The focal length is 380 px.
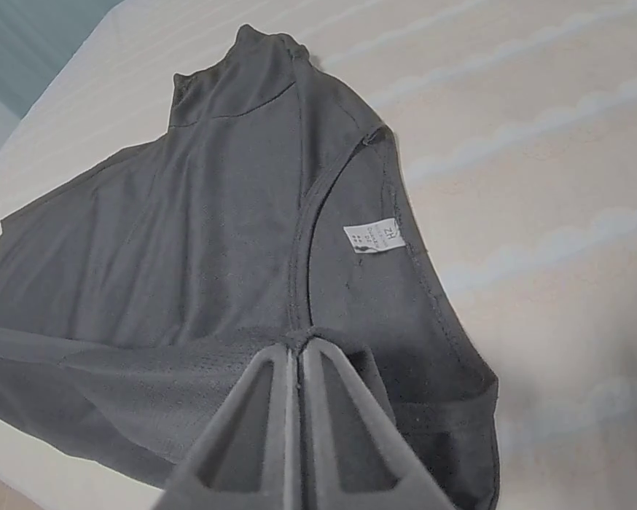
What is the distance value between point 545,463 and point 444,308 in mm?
84

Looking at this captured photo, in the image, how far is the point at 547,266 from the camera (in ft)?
0.57

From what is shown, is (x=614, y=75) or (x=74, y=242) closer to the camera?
(x=614, y=75)

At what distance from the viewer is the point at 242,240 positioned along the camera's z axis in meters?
0.26

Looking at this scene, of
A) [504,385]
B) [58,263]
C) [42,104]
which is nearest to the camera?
[504,385]

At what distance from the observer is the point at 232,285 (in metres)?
0.25

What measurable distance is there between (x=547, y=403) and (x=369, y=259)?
0.376 ft

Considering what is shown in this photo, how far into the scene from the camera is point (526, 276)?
0.583ft

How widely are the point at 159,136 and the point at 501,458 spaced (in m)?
0.42

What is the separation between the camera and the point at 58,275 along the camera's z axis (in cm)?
34.8

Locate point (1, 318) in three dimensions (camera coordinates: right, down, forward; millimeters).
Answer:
(-362, 97, 362)

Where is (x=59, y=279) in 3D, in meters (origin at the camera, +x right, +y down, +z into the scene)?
(-0.262, 0.038, 0.344)

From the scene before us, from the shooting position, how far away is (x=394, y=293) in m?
0.20

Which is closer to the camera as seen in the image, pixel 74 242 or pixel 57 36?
pixel 74 242

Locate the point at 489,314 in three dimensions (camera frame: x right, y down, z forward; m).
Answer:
(0.082, 0.031, 0.180)

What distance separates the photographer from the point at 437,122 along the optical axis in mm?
239

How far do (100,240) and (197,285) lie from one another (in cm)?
15.9

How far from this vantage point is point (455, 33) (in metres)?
0.27

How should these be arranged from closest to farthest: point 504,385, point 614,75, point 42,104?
point 504,385 < point 614,75 < point 42,104

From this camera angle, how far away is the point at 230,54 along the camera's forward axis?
39.7 cm

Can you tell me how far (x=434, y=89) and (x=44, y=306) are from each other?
0.41 m

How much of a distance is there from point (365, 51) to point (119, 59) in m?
0.63
